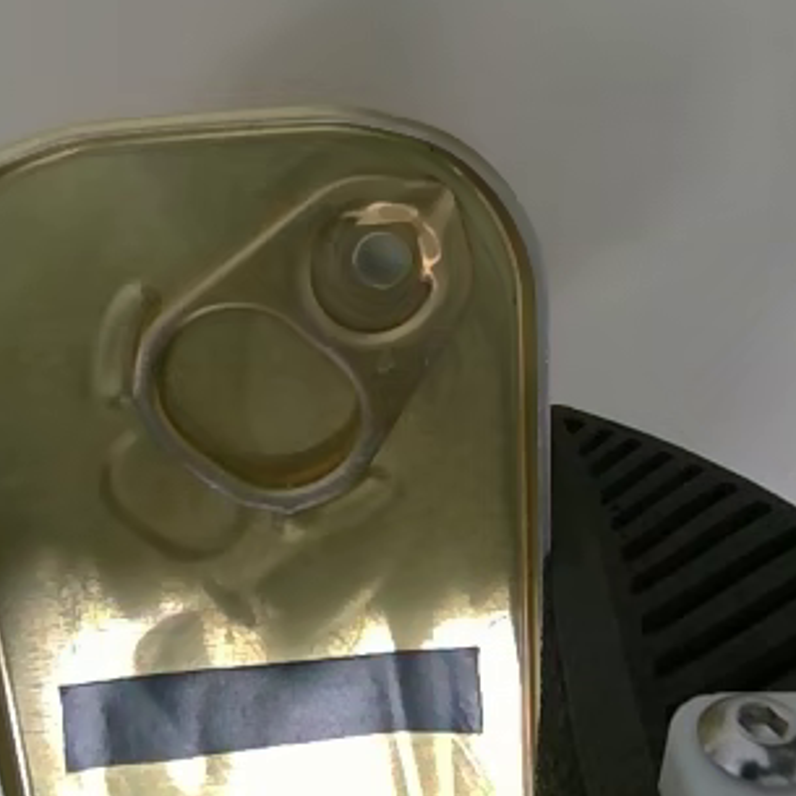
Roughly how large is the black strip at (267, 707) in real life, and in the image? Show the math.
Actual span: about 3.8 cm
Endpoints: (62, 727), (478, 687)
Span in the image = sqrt((478 - 62)^2 + (727 - 687)^2) = 418 px
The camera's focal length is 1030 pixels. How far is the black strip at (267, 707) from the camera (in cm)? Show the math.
Depth = focal length * actual span / span in the image = 1030 * 3.8 / 418 = 9.4 cm
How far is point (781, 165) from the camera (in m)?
0.164
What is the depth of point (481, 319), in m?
0.090
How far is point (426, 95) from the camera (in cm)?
16.0
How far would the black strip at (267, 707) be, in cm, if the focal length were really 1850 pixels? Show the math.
Depth = focal length * actual span / span in the image = 1850 * 3.8 / 418 = 16.8 cm
